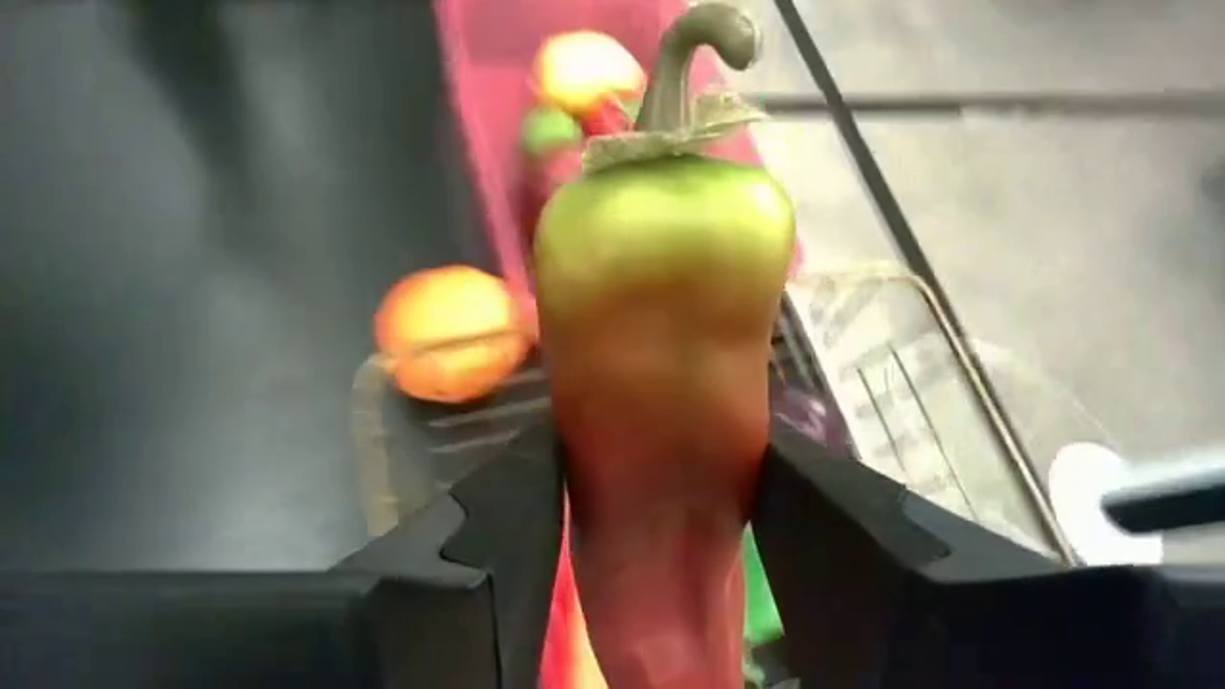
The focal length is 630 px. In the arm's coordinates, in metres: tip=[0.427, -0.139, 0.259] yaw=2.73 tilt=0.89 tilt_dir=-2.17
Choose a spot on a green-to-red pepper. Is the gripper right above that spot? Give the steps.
Green-to-red pepper: pixel (661, 364)
Where the gripper would land: (669, 446)
Error right in the image: about -0.010 m
Error up in the image: about 0.002 m
Image right, in the arm's axes = (cos(yaw), sin(yaw)) = (cos(2.73), sin(2.73)) = (-0.916, 0.400)
Image up, in the arm's axes = (-sin(yaw), cos(yaw)) = (-0.400, -0.916)
Move = error right * image right + error up * image up = -0.010 * (-0.916, 0.400) + 0.002 * (-0.400, -0.916) = (0.008, -0.006) m
Target = tip + move = (0.427, -0.139) + (0.008, -0.006) = (0.435, -0.145) m
Distance to move = sqrt(0.008^2 + (-0.006)^2) = 0.010 m
Lined up (within 0.02 m)? 0.010 < 0.02, so yes
